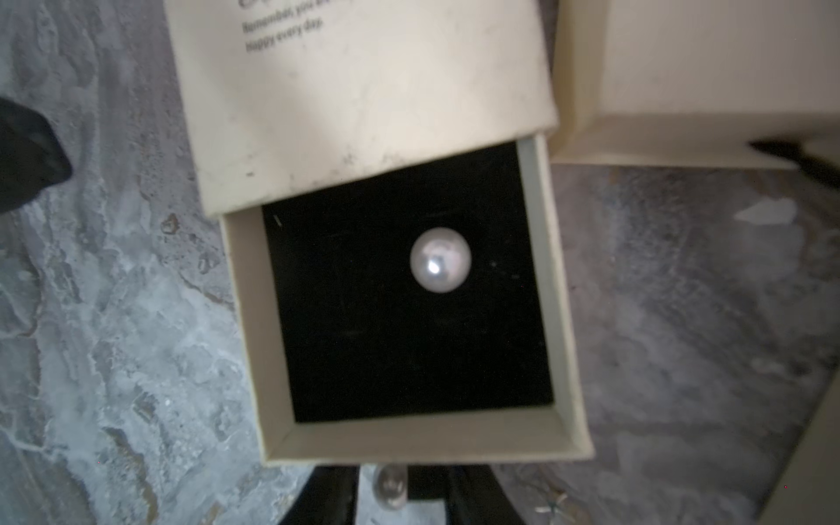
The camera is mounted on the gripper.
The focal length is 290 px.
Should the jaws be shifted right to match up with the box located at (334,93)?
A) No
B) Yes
A
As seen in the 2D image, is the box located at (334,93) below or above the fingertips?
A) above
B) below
A
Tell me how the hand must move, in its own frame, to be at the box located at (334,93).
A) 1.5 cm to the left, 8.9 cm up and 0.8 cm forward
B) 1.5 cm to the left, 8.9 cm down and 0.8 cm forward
A
